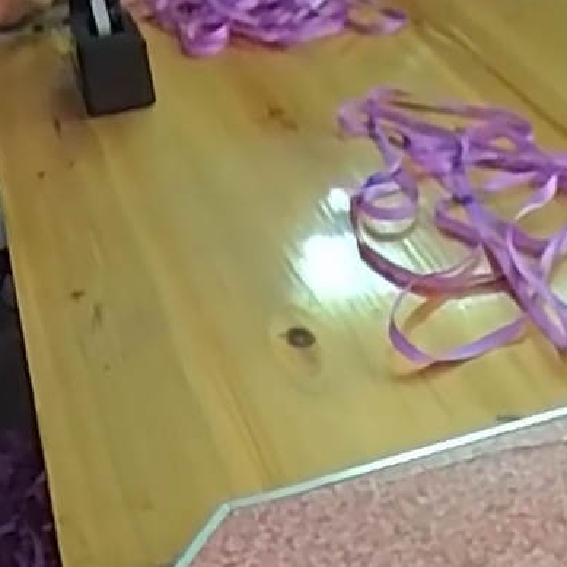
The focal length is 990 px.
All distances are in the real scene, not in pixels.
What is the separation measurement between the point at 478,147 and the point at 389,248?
0.407 ft

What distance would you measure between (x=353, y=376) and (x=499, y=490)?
0.146 m

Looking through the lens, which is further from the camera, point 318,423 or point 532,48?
point 532,48

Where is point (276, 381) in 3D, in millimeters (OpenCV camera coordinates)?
(-5, 62, 623)

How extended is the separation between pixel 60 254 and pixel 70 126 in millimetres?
174

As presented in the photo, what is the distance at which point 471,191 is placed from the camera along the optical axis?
75.5 centimetres

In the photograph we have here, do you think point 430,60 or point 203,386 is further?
point 430,60

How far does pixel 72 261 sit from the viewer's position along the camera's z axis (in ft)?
2.366

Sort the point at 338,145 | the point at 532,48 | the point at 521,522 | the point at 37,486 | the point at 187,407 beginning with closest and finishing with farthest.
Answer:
1. the point at 521,522
2. the point at 187,407
3. the point at 338,145
4. the point at 532,48
5. the point at 37,486

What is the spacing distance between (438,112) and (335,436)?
1.136 ft

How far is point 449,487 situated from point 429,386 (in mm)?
125

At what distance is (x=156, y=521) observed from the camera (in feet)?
1.763

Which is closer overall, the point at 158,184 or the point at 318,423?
the point at 318,423

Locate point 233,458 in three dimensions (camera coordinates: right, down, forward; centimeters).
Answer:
(-3.0, 10.5, 59.0)

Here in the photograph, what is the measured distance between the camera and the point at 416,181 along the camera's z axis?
756 mm

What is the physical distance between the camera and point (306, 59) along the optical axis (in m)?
0.920

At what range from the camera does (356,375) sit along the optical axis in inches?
24.34

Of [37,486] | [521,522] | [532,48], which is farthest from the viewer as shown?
[37,486]

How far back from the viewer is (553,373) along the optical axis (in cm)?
63.1

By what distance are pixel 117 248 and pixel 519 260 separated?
0.296 meters

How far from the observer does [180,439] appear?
0.589m

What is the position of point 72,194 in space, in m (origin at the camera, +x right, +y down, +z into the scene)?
(-0.172, -0.072, 0.816)

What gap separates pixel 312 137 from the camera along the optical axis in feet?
2.731
